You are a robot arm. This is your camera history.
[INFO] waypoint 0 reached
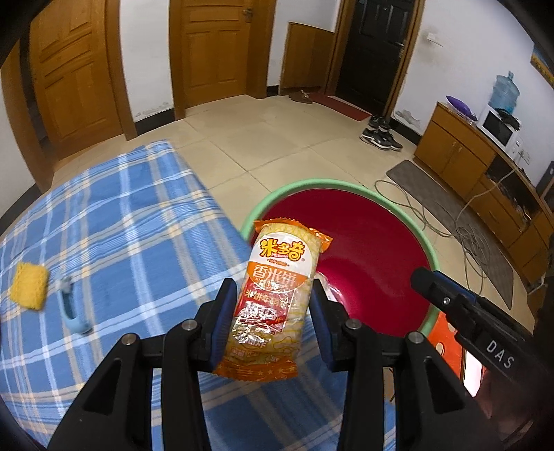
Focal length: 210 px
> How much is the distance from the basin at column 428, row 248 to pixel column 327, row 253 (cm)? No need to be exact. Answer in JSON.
{"answer_cm": 20}
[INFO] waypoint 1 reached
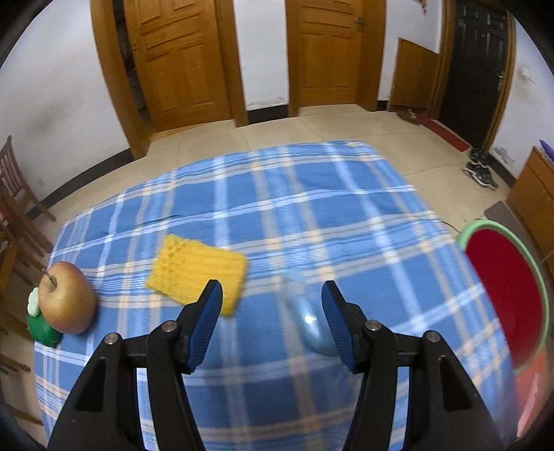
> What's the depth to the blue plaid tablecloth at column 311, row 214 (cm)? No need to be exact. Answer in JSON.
{"answer_cm": 21}
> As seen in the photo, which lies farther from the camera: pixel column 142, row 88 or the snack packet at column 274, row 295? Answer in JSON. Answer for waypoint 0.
{"answer": "pixel column 142, row 88"}
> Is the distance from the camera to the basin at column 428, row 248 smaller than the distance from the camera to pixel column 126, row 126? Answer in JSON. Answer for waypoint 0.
{"answer": true}
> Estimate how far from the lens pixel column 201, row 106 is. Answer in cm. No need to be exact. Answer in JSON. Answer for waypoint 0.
{"answer_cm": 169}
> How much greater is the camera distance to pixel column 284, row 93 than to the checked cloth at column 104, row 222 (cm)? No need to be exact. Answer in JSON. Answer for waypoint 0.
{"answer_cm": 186}
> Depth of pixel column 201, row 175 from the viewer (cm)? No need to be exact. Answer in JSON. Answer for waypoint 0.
{"answer_cm": 108}
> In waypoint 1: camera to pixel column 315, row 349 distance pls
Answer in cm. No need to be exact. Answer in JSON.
{"answer_cm": 13}
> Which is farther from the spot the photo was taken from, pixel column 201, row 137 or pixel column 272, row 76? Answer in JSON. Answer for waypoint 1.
{"answer": "pixel column 201, row 137"}
